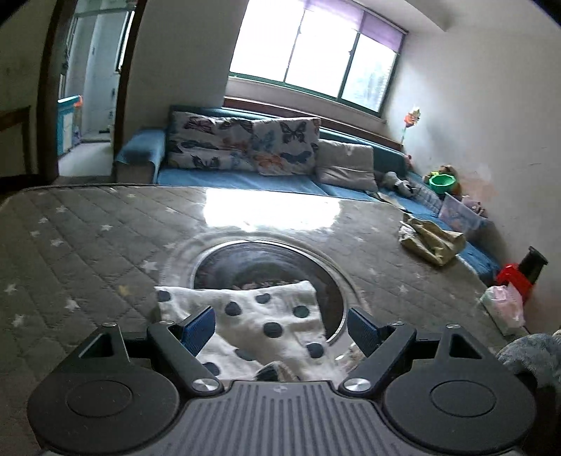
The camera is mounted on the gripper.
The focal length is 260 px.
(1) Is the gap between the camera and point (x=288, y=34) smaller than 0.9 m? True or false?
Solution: false
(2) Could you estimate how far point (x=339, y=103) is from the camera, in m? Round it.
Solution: 2.6 m
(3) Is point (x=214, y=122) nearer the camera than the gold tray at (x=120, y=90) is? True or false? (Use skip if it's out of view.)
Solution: skip
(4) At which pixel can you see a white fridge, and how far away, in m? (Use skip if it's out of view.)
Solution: skip
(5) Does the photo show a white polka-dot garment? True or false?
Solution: true
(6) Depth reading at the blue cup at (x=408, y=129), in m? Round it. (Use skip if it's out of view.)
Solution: skip
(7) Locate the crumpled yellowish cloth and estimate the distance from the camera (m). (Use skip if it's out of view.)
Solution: (x=431, y=239), 0.6 m
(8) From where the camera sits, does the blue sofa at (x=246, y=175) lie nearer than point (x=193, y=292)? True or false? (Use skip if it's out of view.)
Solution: false
